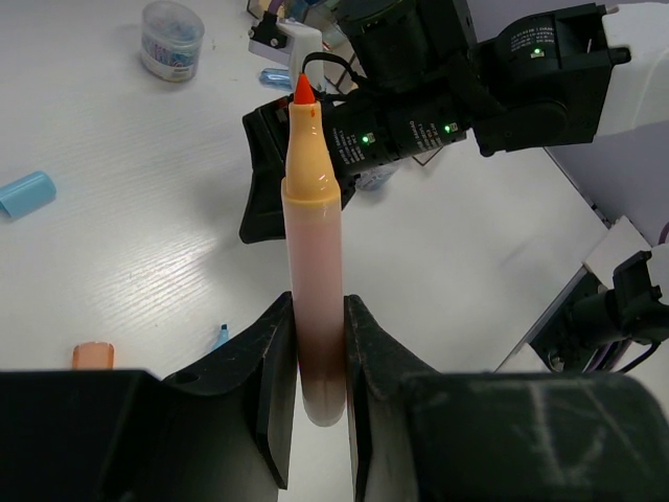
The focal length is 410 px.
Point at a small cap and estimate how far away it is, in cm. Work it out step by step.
Pixel: (24, 196)
Opposite edges: (20, 180), (33, 209)
Size in pixels = sqrt((33 - 20)**2 + (209 - 180)**2) = 32 px
Actual size ~ 2.4 cm
Distance from the camera = focal length * actual size / size in pixels = 410 * 2.4 / 32 = 30.8 cm
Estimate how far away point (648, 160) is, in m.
0.653
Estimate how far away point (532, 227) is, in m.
0.602
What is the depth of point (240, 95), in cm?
47.2
